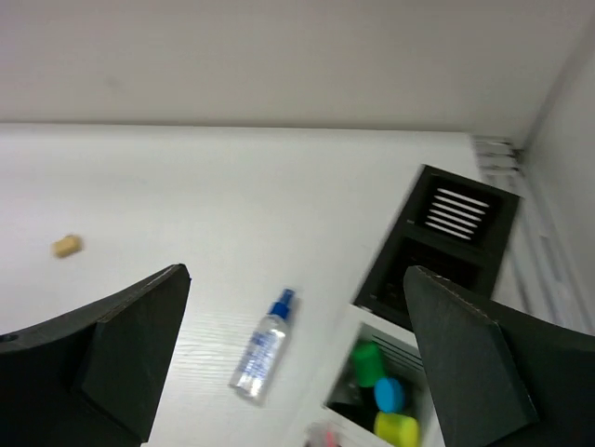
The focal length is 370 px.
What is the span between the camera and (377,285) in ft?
1.067

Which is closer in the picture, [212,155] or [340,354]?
[340,354]

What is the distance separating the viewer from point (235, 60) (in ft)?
1.865

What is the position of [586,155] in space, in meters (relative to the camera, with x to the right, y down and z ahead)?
(0.394, -0.089, 0.488)

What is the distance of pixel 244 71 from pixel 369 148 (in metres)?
0.236

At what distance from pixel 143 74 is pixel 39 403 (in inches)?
25.21

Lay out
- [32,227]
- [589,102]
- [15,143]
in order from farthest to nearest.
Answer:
[15,143] → [32,227] → [589,102]

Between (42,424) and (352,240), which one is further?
(352,240)

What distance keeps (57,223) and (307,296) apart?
0.406 meters

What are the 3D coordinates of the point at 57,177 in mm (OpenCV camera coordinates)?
(-404, -76, 618)

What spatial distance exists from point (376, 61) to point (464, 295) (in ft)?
1.701

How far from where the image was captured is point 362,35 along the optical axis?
517mm

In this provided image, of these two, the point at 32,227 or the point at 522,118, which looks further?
the point at 522,118

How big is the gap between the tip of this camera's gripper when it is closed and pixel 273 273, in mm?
339

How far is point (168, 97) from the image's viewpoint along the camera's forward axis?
25.18 inches

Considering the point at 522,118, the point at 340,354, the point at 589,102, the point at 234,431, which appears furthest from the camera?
the point at 522,118

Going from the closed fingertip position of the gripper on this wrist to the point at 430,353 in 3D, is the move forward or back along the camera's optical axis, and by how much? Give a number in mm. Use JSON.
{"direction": "back", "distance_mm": 30}

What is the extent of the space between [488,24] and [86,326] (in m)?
0.584

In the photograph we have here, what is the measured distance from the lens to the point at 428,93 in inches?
22.87

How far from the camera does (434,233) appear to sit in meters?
0.353

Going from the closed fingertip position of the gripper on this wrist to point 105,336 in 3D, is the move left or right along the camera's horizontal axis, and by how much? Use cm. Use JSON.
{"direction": "left", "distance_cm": 4.6}

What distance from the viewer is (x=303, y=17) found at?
19.87 inches

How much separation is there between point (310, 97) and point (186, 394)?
1.549ft

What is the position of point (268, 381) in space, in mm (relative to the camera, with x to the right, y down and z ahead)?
(-29, 177, 406)

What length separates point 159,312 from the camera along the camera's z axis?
12.2cm

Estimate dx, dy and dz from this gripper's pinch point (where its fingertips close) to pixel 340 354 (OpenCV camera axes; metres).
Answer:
(0.037, 0.086, 0.145)

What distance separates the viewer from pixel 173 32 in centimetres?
54.1
